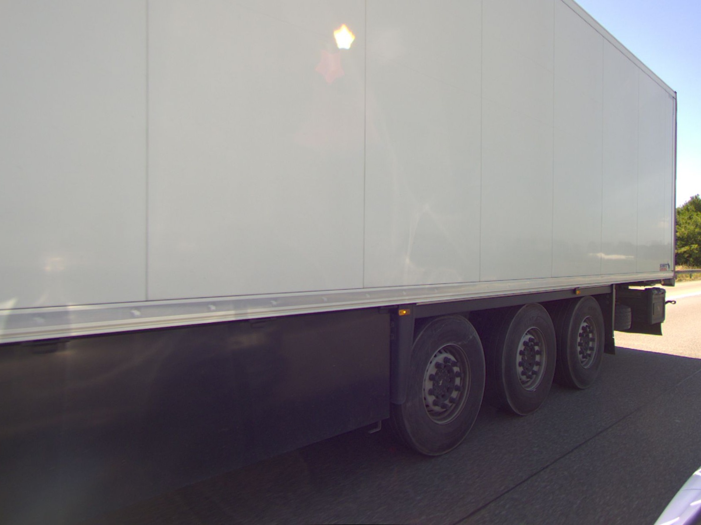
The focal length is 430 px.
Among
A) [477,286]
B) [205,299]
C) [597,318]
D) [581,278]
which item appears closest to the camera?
[205,299]

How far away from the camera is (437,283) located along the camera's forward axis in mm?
3076

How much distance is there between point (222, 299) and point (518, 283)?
2555mm

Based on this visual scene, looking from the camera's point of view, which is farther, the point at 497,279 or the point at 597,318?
the point at 597,318

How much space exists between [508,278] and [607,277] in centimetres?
220

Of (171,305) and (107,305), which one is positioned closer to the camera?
(107,305)

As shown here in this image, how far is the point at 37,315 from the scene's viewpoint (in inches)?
60.3

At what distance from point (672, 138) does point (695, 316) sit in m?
6.62

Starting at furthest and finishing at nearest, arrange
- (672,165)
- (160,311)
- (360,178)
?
(672,165) → (360,178) → (160,311)

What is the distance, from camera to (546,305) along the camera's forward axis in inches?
206

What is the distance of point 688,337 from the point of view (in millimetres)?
7860

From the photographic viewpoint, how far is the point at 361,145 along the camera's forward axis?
2555 millimetres

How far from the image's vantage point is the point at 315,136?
2.37 metres

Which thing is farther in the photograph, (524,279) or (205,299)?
(524,279)

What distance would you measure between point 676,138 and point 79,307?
323 inches

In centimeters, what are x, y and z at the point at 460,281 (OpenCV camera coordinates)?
(78, 13, 307)

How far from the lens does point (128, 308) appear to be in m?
1.72

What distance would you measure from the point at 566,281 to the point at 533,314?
2.83m

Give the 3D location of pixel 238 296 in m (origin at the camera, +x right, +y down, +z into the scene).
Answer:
(-0.50, 0.15, 1.99)

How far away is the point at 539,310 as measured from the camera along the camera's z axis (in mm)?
6866

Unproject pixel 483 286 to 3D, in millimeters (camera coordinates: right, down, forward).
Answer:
(1010, 173, 3281)

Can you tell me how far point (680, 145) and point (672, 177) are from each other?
1.84ft

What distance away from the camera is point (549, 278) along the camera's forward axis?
13.3 feet
